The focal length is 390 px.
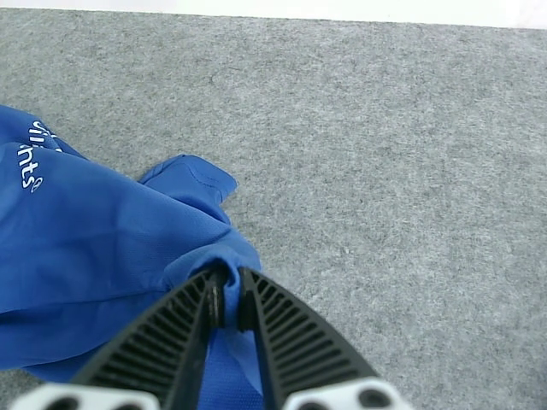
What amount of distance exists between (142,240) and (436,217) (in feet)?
0.704

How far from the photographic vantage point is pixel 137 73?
1.199 ft

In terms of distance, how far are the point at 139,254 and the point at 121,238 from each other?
13mm

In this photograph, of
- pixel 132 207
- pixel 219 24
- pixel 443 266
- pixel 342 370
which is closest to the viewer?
pixel 342 370

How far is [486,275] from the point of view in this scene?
273 millimetres

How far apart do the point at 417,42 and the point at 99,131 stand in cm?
31.2

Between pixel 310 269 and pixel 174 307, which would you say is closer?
pixel 174 307

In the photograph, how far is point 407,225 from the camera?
29.2 cm

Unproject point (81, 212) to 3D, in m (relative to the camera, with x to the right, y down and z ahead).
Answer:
(-0.103, 0.006, 0.216)

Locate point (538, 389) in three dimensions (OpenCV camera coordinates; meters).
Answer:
(0.168, 0.117, 0.239)

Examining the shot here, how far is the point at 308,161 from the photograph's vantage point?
0.320m

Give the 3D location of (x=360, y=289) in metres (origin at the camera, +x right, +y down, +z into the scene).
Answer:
(0.064, 0.062, 0.270)

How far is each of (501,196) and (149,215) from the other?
26.4 cm

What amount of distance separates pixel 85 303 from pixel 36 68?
27.0 centimetres

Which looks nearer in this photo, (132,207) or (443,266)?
(132,207)

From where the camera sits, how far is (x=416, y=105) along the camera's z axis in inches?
13.66

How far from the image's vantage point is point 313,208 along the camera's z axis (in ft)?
0.982

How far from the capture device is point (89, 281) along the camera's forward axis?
21.1 centimetres

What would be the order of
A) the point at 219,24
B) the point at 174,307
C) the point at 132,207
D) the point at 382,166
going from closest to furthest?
the point at 174,307, the point at 132,207, the point at 382,166, the point at 219,24

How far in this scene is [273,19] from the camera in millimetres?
401

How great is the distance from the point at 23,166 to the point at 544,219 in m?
0.361

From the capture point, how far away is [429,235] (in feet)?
0.945

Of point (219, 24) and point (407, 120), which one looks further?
point (219, 24)
